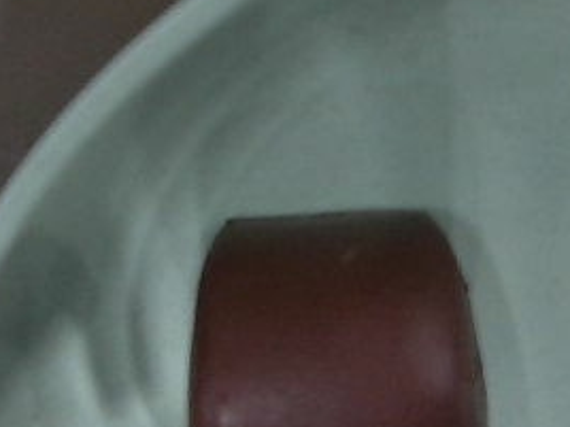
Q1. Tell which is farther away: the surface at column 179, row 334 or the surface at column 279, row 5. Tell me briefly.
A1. Looks like the surface at column 179, row 334.

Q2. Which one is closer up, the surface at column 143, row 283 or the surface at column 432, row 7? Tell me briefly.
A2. I'd say the surface at column 432, row 7.

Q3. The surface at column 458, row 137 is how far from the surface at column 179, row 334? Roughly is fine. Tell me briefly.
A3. Best guess: 2 in.

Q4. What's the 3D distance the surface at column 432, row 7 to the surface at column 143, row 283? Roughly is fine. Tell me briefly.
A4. It comes to 2 in.

